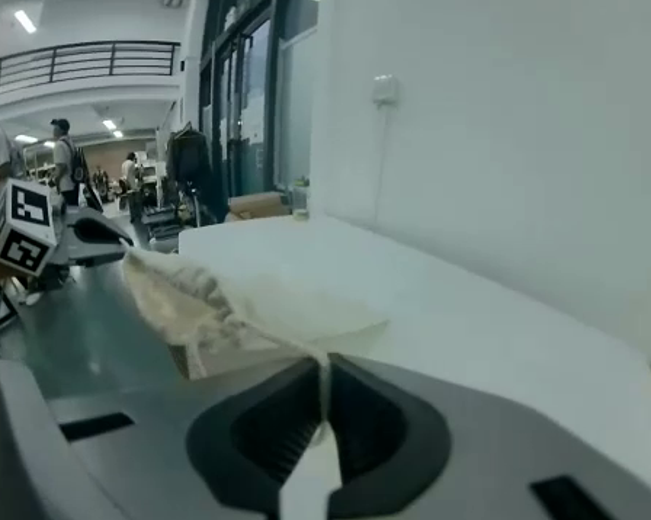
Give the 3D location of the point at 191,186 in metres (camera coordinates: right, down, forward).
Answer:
(-1.927, -1.024, 2.743)

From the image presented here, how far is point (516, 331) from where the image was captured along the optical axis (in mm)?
315

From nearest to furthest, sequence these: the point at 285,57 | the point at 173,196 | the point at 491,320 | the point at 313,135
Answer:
the point at 491,320
the point at 313,135
the point at 285,57
the point at 173,196

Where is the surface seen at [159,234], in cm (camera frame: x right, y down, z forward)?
(-101.1, -14.0, 114.1)

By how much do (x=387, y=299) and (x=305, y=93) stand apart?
1602 millimetres

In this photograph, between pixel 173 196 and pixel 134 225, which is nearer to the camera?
pixel 134 225

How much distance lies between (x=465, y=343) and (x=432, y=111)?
628 millimetres

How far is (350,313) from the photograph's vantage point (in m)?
0.359

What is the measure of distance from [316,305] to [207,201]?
338.6 cm

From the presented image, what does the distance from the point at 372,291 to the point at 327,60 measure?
94.7 cm

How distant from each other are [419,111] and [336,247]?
501mm

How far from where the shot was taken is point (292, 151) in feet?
5.293

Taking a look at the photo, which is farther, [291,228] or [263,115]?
[263,115]

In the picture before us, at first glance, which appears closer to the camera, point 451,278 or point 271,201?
point 451,278

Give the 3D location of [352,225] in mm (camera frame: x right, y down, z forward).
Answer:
(106, -134, 848)

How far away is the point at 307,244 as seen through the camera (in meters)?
0.627

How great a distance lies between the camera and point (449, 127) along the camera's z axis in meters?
0.511

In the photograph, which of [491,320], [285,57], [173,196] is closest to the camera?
[491,320]

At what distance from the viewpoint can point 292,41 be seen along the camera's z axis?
1.264 m

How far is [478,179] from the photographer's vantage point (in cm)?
49.9

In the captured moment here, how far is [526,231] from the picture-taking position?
1.431 ft

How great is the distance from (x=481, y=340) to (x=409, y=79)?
2.455ft

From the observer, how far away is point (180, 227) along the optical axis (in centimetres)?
127.1
